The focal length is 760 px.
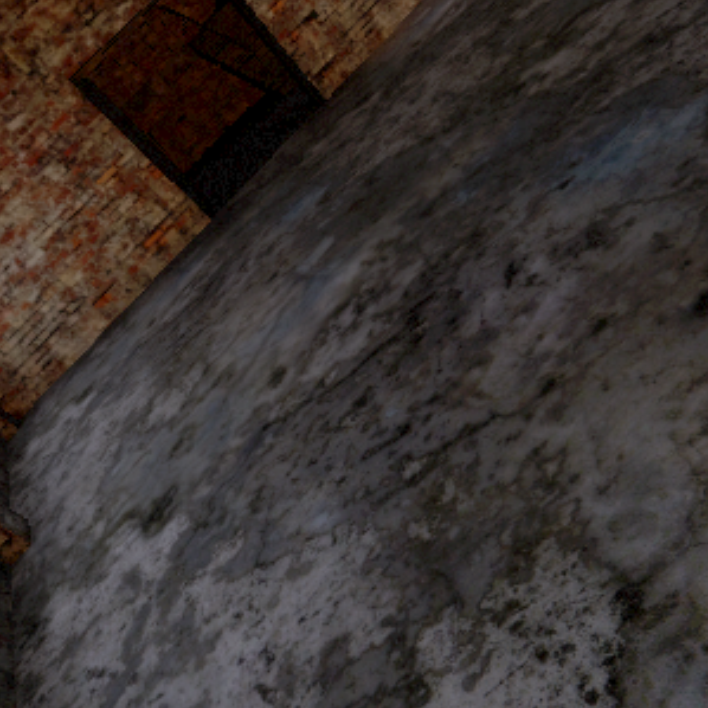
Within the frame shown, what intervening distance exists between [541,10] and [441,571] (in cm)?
554

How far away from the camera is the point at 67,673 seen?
3.67m

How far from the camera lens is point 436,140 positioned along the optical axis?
5805 millimetres

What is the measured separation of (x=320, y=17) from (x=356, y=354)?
347 inches

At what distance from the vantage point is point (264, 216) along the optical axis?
854 centimetres

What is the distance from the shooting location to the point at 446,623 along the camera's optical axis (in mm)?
2034

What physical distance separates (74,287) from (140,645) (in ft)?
26.1

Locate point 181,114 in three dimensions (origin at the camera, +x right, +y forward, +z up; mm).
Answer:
(-3826, 19733, 5417)

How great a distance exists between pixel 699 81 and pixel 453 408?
1.90m

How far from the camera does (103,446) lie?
6.35 m

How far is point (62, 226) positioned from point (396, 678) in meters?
9.54

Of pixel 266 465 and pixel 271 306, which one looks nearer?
pixel 266 465

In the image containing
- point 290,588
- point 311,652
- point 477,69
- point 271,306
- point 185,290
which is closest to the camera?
point 311,652

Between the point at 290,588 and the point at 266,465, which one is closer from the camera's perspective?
the point at 290,588

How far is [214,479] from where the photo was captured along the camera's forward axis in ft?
13.5

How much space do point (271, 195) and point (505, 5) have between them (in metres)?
3.23

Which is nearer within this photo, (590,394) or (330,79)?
(590,394)

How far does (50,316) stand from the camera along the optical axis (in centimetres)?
1054

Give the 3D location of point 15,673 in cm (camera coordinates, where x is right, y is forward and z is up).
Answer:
(-176, 415, -171)

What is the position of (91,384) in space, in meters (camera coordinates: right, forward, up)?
(-2.70, 8.65, -0.40)

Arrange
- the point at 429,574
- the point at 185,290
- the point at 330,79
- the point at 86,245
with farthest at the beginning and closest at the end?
the point at 330,79 → the point at 86,245 → the point at 185,290 → the point at 429,574

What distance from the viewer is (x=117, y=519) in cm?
478

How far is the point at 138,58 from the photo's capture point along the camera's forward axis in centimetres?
1932
